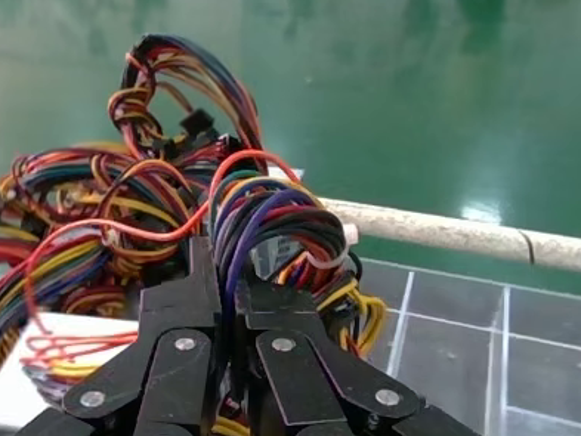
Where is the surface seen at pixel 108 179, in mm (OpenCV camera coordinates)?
(-95, -20, 328)

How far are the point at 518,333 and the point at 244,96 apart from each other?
0.29 meters

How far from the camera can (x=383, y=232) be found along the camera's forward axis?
58.6cm

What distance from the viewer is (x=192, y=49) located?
0.43m

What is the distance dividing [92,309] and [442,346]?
1.067 ft

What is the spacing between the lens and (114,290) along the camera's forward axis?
327 mm

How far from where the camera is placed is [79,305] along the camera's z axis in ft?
1.04

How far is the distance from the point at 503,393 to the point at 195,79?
30.4 centimetres

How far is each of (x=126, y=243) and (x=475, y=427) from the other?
12.11 inches

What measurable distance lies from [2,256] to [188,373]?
11.42 inches

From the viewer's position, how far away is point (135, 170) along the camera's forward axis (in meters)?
0.32

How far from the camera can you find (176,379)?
0.10 meters

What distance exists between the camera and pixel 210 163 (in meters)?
0.44

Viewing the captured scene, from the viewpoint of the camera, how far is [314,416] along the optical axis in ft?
0.32

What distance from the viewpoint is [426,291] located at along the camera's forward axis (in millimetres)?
556

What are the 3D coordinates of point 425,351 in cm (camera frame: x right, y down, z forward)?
(10.7, 10.9, 54.6)

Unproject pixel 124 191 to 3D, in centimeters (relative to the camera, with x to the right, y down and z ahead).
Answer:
(-8.6, -1.4, 32.6)

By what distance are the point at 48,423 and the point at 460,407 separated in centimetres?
45.7
